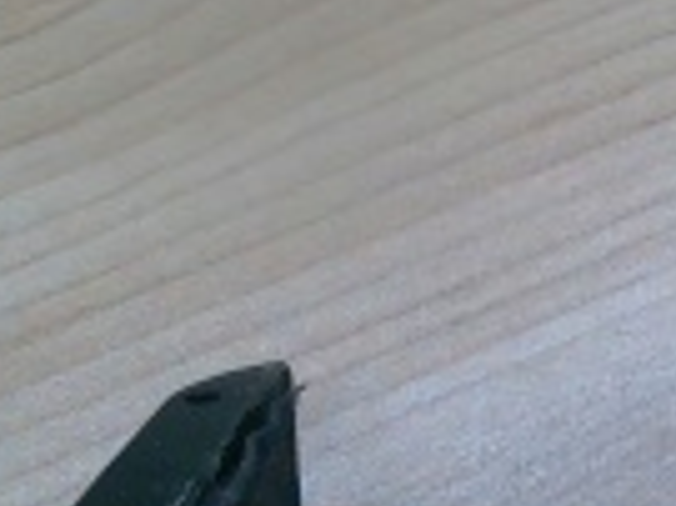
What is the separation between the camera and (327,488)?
0.11m

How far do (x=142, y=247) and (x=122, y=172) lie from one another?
1.2 centimetres

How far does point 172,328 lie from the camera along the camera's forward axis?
0.13m

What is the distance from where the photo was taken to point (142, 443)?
3.25 inches

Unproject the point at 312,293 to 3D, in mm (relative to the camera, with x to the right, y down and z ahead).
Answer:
(-2, 5, 127)

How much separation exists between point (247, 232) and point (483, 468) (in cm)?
4.2

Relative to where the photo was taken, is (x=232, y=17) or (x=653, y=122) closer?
(x=653, y=122)

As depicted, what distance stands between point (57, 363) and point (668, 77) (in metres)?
0.08

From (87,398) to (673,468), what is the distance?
63 millimetres

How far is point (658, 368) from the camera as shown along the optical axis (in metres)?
0.12

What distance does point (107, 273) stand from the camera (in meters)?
0.13

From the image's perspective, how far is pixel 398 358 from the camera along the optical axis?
0.394ft

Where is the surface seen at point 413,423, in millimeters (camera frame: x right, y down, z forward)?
(8, 18, 115)

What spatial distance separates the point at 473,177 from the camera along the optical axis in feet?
0.44

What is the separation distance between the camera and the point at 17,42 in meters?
0.16

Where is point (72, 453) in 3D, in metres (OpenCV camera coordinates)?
(-0.027, 0.021, 0.118)

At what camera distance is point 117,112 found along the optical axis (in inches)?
5.81

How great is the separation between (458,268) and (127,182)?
4.3 centimetres
